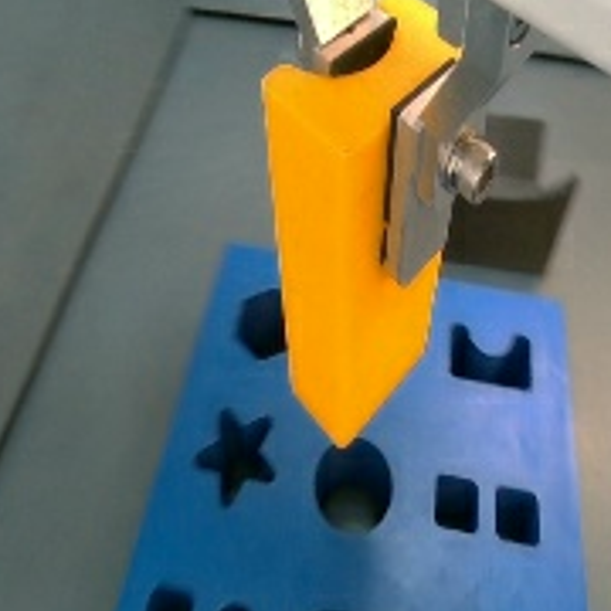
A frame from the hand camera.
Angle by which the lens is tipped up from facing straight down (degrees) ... 39°
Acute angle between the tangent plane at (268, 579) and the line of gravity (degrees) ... 89°
